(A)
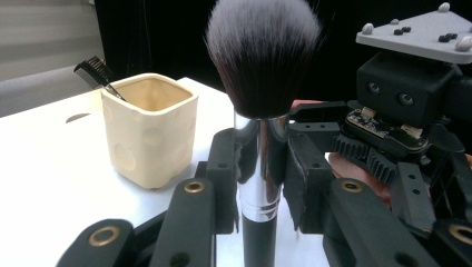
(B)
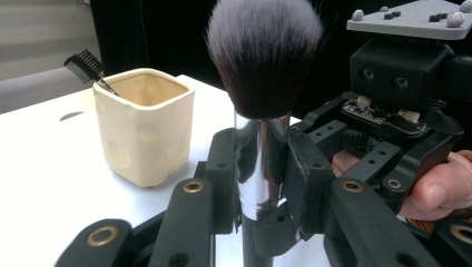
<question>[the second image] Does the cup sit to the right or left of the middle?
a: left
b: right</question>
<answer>a</answer>
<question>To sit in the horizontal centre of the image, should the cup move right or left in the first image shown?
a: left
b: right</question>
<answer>b</answer>
